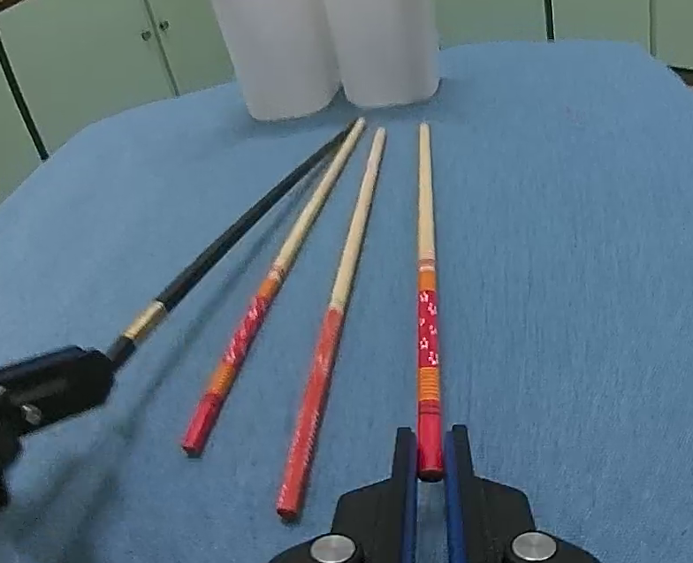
Query: How far away from the viewer does the red-handled chopstick @ <427, 268> sit (centimetres)? Return JSON.
Result: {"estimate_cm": 20.0}
Query: Identify the one closer to the camera: pixel <209, 323> or pixel <521, 64>. Return JSON.
Result: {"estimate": "pixel <209, 323>"}
Query: Report the depth value at pixel <597, 338>. Answer in centimetres. Return JSON.
Result: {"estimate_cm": 16.0}
